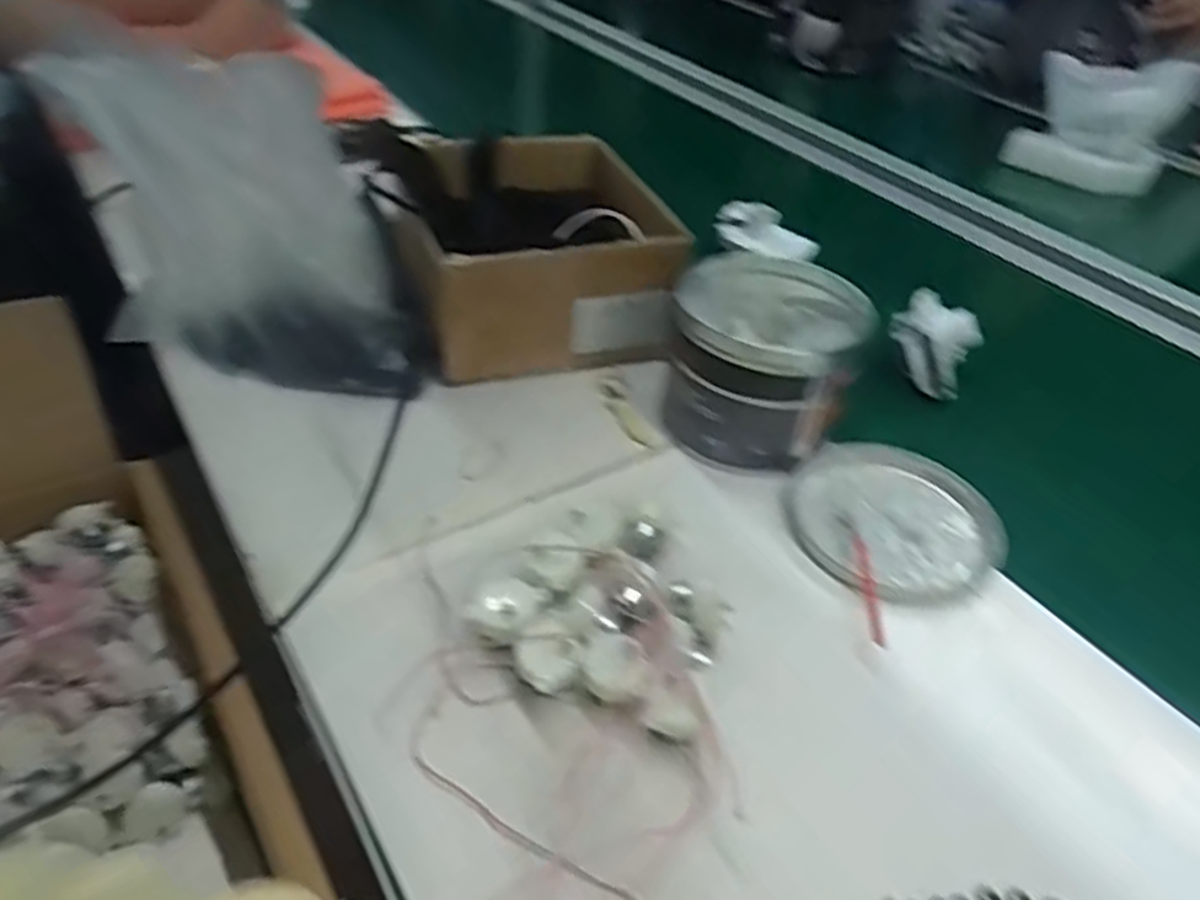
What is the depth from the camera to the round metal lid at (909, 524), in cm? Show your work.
Opposite edges: (788, 481), (1003, 566)
Actual span across the line of sight ≈ 14.9 cm
Span in pixels = sqrt((1003 - 788)^2 + (566 - 481)^2) = 231 px
Focal length ≈ 810 px
Depth = focal length * actual span / span in pixels = 810 * 14.9 / 231 = 52.2 cm
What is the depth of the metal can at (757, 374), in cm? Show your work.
Opposite edges: (767, 256), (767, 469)
Actual span across the line of sight ≈ 15.0 cm
Span in pixels = 469 - 256 = 213 px
Depth = focal length * actual span / span in pixels = 810 * 15.0 / 213 = 57.0 cm
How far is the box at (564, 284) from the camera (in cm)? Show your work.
Opposite edges: (396, 237), (694, 237)
Actual span across the line of sight ≈ 24.4 cm
Span in pixels = 694 - 396 = 298 px
Depth = focal length * actual span / span in pixels = 810 * 24.4 / 298 = 66.3 cm
